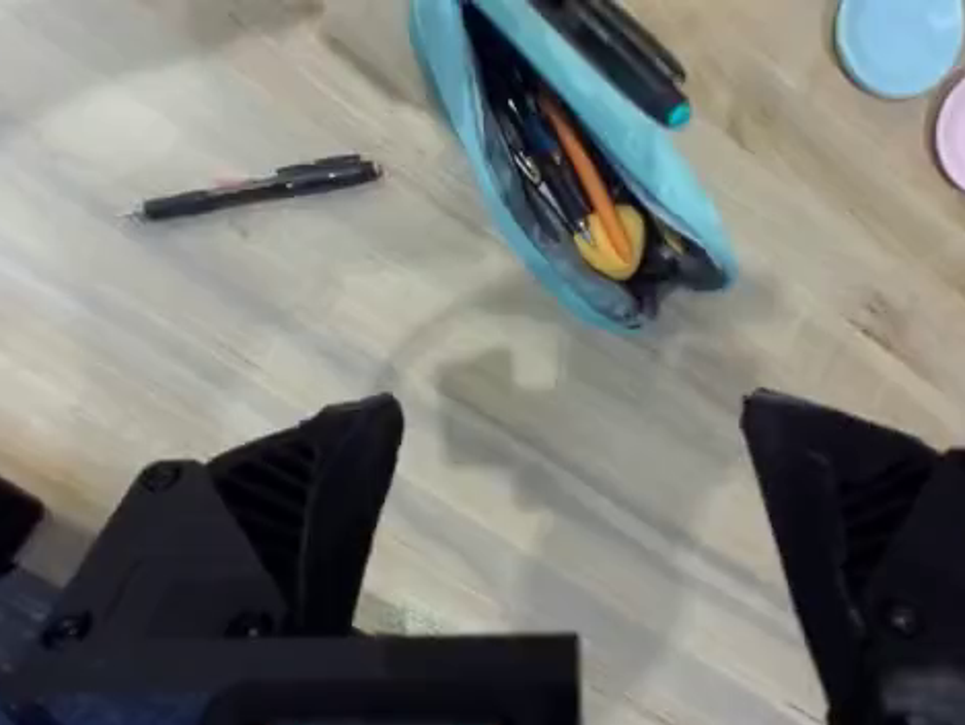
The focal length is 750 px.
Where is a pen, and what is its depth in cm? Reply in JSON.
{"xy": [260, 190], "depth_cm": 42.3}
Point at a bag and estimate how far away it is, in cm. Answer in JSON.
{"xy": [568, 176], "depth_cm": 41.3}
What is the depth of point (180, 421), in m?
0.443
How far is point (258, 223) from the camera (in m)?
0.433
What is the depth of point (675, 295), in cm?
46.5
